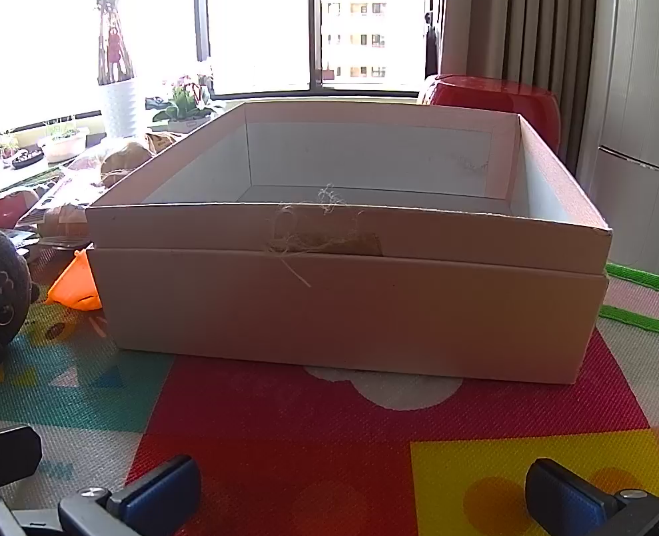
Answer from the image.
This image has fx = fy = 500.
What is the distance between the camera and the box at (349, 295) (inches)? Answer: 7.0
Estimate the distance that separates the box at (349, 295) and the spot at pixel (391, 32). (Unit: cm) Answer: 288.8
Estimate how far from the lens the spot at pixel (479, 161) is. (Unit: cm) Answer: 33.7
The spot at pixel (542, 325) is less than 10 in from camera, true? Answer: yes
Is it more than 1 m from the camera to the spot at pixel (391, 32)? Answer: yes
